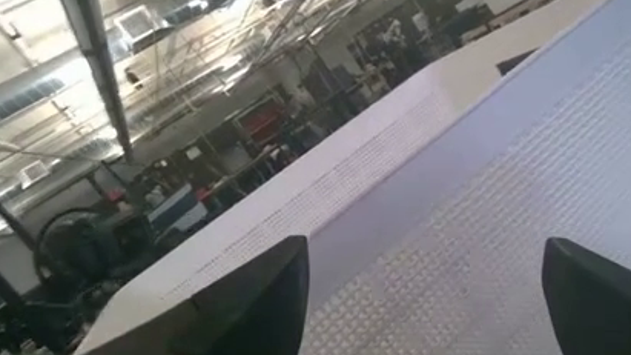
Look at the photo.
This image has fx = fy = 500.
- Let me know the depth of the wall @ <508, 199>.
- approximately 0.7 ft
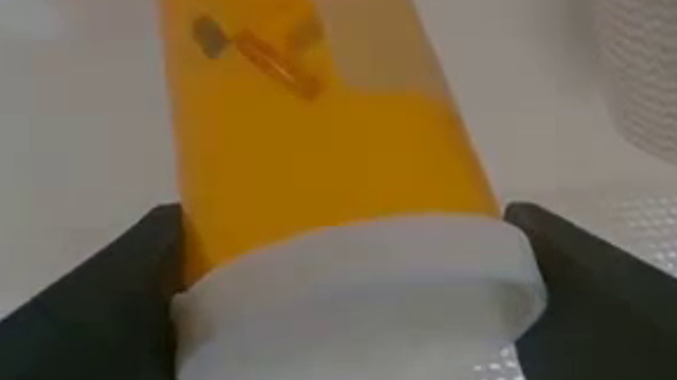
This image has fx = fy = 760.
- Let me know the depth of the orange vial @ <316, 54>.
- approximately 0.3 ft
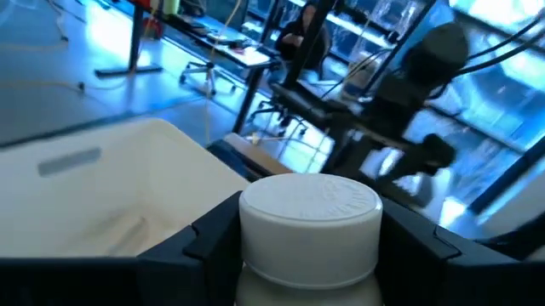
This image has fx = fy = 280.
- Let me know the depth of the ribbed cap @ <311, 204>.
- approximately 0.3 ft
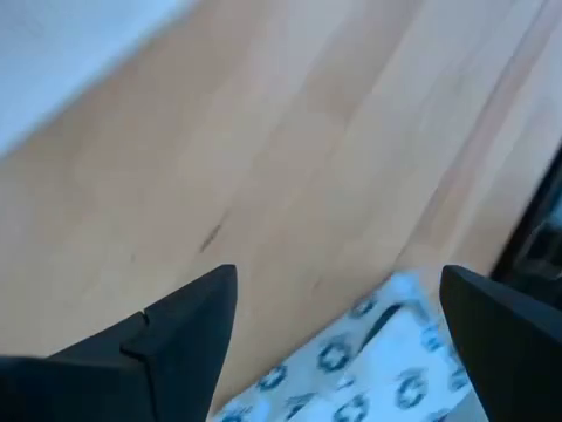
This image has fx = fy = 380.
- Let me know the depth of the white dotted packet @ <369, 363>.
- approximately 0.8 ft
